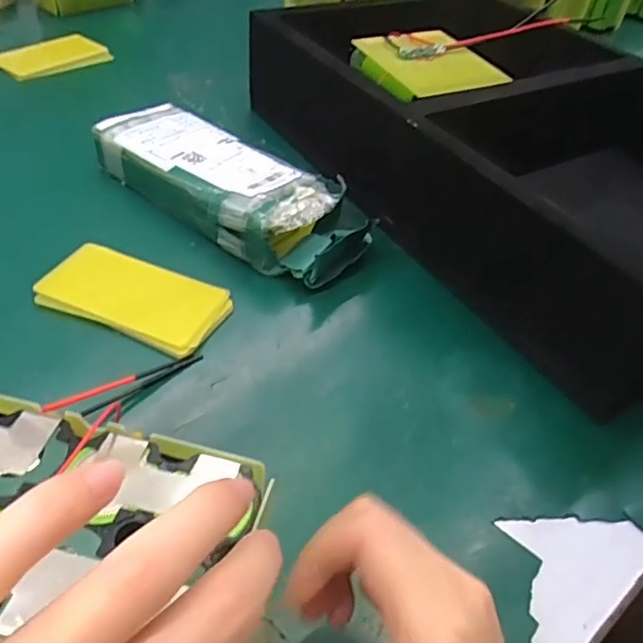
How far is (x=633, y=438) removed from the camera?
1.350 feet

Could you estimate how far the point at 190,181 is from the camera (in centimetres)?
51.4

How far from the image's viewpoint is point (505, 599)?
0.320 m

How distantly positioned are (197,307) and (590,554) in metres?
0.319

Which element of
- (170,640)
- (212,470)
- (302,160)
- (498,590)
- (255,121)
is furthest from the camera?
(255,121)

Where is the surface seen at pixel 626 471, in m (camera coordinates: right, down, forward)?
(0.209, 0.103, 0.389)

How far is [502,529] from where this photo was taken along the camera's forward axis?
0.349m

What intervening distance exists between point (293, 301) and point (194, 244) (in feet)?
0.358

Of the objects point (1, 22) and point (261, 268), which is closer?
point (261, 268)

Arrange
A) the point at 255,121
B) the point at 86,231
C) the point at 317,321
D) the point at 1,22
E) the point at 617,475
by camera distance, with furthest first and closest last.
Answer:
the point at 1,22 → the point at 255,121 → the point at 86,231 → the point at 317,321 → the point at 617,475

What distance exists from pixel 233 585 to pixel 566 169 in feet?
2.491

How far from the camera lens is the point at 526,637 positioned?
0.305 m

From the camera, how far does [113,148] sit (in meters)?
0.553

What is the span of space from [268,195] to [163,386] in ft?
0.631

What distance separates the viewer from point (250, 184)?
51.7 cm

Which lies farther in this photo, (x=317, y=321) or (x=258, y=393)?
(x=317, y=321)

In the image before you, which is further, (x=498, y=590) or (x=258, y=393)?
(x=258, y=393)

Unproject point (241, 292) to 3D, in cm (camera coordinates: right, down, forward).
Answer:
(-6.9, -2.5, 49.0)

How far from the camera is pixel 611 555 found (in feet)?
1.123

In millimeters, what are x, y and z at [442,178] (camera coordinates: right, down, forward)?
(101, -118, 470)

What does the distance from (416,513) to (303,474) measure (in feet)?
0.249

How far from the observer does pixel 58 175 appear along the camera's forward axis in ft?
1.905

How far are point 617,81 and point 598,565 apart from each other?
22.38 inches
